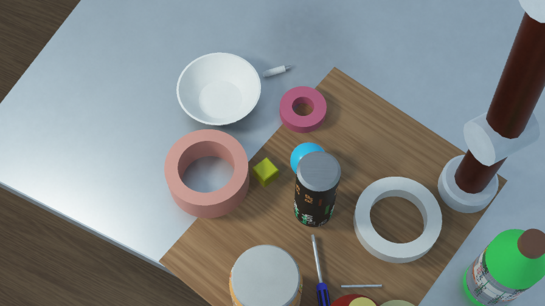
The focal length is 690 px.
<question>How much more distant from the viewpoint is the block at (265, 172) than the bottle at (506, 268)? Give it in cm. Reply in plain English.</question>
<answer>Taking the bottle at (506, 268) as the reference, the block at (265, 172) is farther away by 17 cm.</answer>
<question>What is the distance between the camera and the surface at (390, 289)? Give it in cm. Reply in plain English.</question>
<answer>The distance between the camera and the surface at (390, 289) comes out to 89 cm.</answer>
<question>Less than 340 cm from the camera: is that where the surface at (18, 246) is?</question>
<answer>yes</answer>
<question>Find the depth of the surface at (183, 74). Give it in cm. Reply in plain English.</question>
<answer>The surface at (183, 74) sits 99 cm from the camera.</answer>
